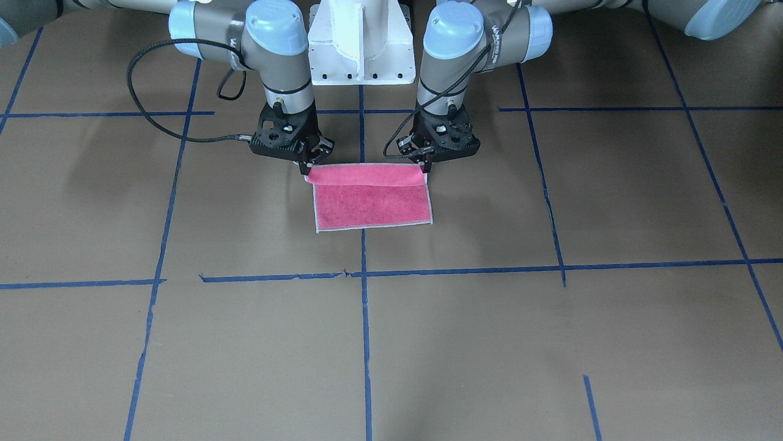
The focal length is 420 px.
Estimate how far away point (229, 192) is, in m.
0.889
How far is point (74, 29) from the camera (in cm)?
106.2
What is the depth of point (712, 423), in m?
0.751
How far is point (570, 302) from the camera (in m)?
0.826
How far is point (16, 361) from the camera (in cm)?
74.5
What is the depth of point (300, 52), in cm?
59.0
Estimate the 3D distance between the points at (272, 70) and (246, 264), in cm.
39.5
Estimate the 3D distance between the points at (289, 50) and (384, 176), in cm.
33.8
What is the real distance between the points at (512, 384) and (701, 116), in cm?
81.4
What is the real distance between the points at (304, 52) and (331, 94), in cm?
41.4
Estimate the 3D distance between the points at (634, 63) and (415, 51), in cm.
57.2
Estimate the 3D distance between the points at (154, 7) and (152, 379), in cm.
64.3
